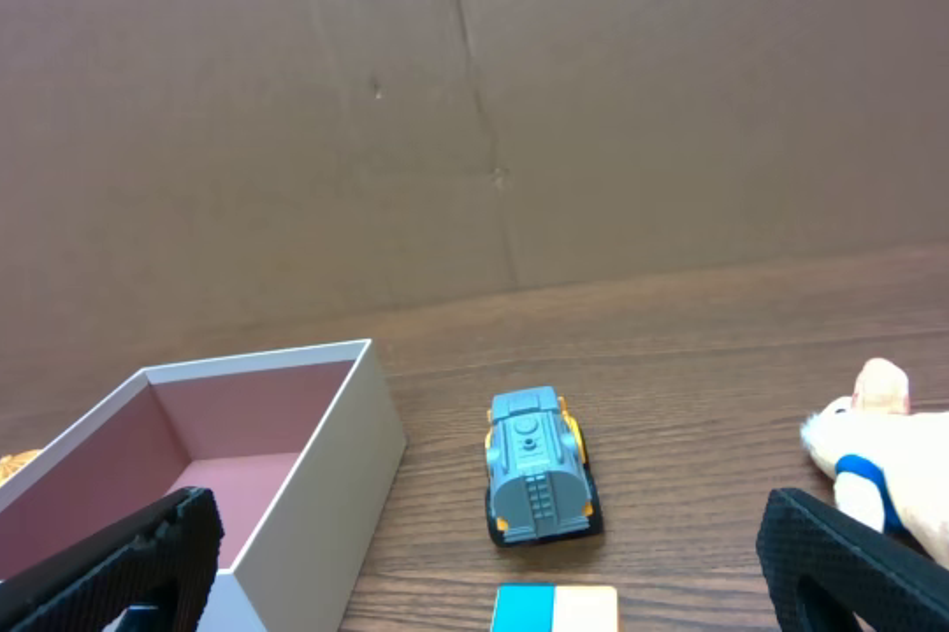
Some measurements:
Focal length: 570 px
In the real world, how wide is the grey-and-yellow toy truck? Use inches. 2.1
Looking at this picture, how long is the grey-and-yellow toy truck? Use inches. 3.3
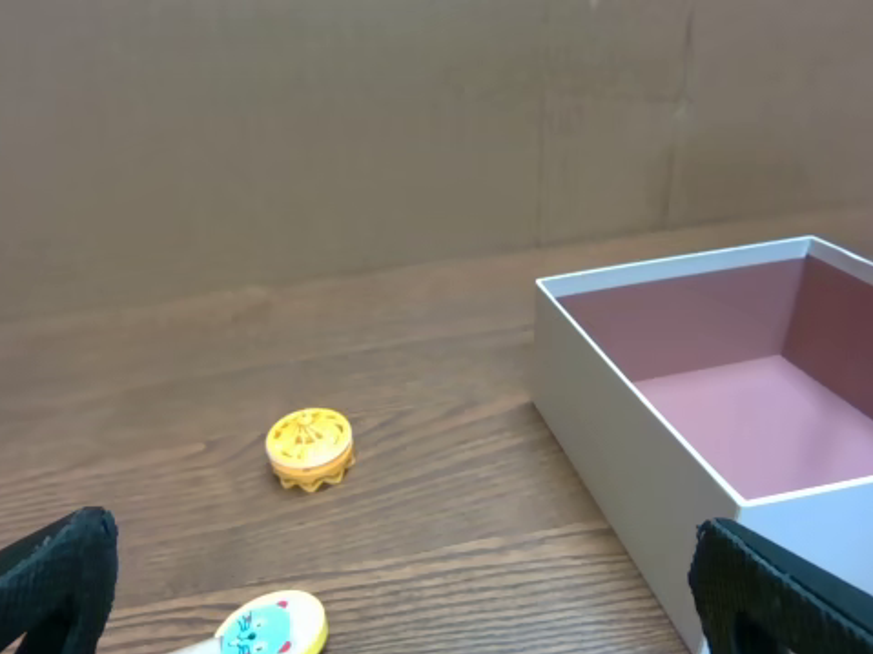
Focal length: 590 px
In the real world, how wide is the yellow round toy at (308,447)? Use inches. 1.9
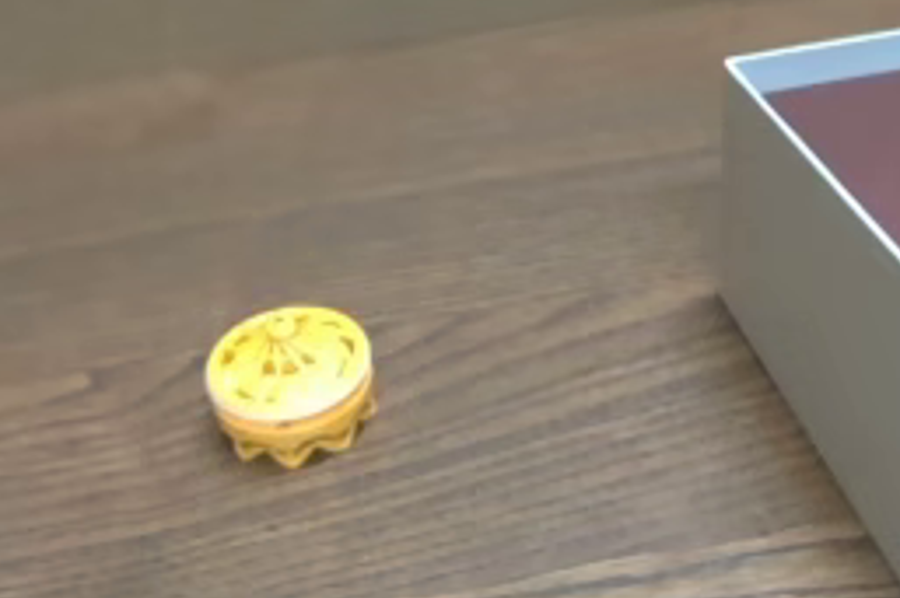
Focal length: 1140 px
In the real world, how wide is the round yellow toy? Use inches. 2.0
